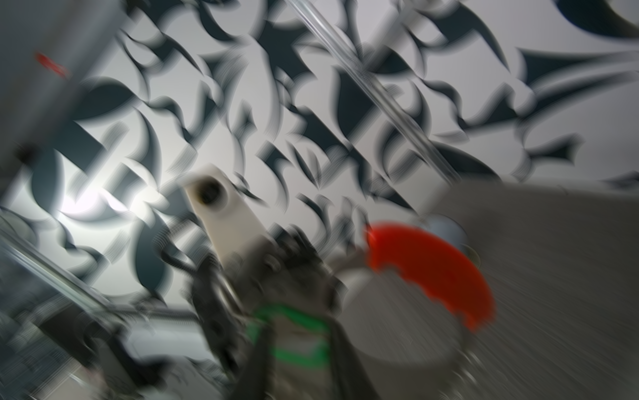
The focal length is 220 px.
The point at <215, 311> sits 0.169 m from the camera.
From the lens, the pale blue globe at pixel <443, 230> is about 0.437 m away.
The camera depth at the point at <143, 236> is 0.688 m.
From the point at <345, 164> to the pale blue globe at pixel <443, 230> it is 0.343 m.
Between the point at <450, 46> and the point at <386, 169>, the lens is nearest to the point at <450, 46>.
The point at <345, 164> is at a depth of 0.703 m.
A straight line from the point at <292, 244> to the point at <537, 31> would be 0.413 m long.
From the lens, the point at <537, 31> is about 0.295 m away.
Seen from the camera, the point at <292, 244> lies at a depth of 0.193 m.
